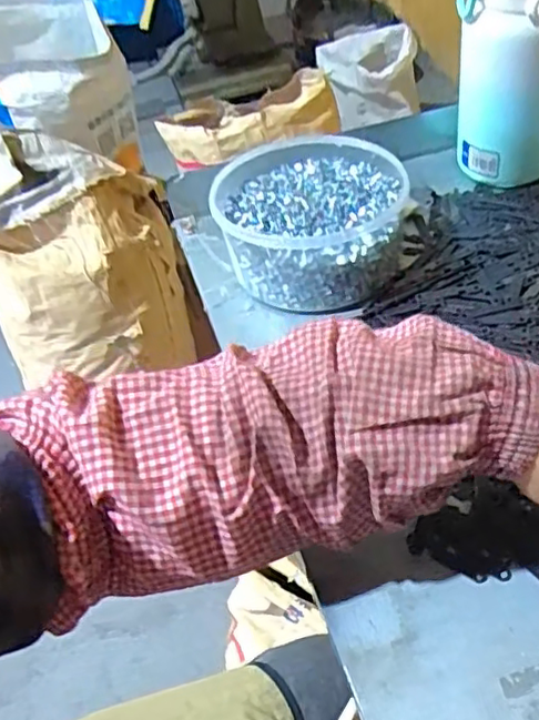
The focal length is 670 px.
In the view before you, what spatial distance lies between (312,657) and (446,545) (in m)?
0.315

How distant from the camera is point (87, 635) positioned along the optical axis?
4.109ft

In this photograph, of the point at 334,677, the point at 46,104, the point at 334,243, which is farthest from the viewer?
the point at 46,104

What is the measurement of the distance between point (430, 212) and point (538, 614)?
15.63 inches

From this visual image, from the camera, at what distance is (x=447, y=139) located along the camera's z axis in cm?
69.3

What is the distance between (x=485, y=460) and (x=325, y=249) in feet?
0.832

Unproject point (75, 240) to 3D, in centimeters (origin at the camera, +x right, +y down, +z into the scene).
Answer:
(-30.2, -17.9, 123.1)

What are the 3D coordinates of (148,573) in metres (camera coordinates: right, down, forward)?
(-0.058, 0.104, 0.327)

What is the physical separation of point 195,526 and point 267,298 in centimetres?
27.5

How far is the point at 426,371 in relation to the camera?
1.000 ft

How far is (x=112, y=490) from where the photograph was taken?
303 millimetres

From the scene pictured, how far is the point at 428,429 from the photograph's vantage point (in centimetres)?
29.5

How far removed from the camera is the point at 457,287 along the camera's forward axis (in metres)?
0.533

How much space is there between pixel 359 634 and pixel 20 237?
1.036 meters

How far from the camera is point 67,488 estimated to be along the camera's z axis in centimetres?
31.3

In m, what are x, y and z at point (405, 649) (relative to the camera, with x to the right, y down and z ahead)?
(0.070, 0.153, 0.329)

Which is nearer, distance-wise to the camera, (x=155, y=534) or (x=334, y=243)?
(x=155, y=534)

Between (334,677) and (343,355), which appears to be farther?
(334,677)

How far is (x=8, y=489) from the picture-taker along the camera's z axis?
291mm

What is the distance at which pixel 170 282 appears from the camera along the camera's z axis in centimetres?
134.8

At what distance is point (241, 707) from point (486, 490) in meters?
0.331

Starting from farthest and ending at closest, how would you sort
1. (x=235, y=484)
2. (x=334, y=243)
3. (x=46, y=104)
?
1. (x=46, y=104)
2. (x=334, y=243)
3. (x=235, y=484)

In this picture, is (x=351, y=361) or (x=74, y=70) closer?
(x=351, y=361)
